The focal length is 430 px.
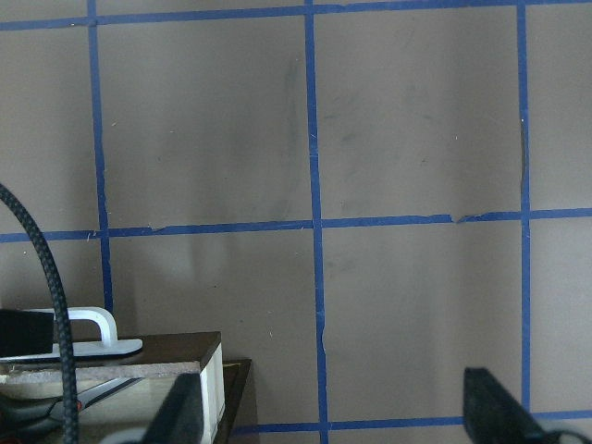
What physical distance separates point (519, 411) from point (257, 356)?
0.413 metres

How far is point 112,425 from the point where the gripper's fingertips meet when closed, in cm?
29.8

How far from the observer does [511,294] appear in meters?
0.495

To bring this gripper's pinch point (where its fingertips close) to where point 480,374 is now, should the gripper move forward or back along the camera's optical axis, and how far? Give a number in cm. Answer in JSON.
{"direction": "back", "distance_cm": 2.2}

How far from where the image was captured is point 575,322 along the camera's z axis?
497 millimetres

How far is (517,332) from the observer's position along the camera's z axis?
19.60 inches

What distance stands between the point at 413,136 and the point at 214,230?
250 millimetres

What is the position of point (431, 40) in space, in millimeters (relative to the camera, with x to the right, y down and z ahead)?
(149, -204, 476)

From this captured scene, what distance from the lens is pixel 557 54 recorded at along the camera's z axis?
47.6cm

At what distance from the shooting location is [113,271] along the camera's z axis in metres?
0.494

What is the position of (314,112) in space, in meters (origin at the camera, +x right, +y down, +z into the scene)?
(0.019, -0.125, 0.482)

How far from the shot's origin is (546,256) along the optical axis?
1.614 ft

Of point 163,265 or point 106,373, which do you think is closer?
point 106,373

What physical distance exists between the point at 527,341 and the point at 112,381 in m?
0.447

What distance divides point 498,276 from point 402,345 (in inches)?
5.34

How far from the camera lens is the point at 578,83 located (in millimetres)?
478

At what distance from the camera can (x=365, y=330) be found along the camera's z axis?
1.635 ft

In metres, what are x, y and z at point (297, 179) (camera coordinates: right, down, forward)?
(0.000, -0.050, 0.487)

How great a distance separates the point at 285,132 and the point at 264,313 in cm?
20.8

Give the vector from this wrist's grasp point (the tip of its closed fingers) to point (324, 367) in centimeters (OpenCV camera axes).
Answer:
(1.9, 11.0, 34.1)

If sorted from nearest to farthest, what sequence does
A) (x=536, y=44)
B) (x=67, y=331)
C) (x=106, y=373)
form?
(x=67, y=331)
(x=106, y=373)
(x=536, y=44)

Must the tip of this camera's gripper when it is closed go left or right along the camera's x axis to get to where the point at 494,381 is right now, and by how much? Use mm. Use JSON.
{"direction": "right", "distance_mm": 49}

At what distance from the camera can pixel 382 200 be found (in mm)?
488

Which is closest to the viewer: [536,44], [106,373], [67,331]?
[67,331]

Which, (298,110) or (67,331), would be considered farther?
(298,110)

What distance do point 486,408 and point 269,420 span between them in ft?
1.398
